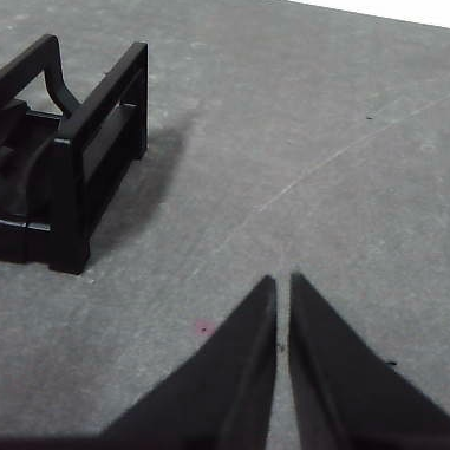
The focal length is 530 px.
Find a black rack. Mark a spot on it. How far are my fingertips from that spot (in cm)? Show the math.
Where the fingertips would meet: at (285, 292), depth ≈ 12.3 cm
Black rack: at (0, 178), depth ≈ 26.0 cm
Forward = object depth − fingertip depth = 26.0 − 12.3 = 13.7 cm
Right of the fingertips ≈ -13.7 cm
Down from the fingertips ≈ -2.3 cm
Total distance = √(forward² + right² + down²) = √(13.7² + (-13.7)² + (-2.3)²) = 19.5 cm
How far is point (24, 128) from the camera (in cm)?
33.8
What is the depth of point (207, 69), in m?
0.490
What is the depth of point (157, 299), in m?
0.263
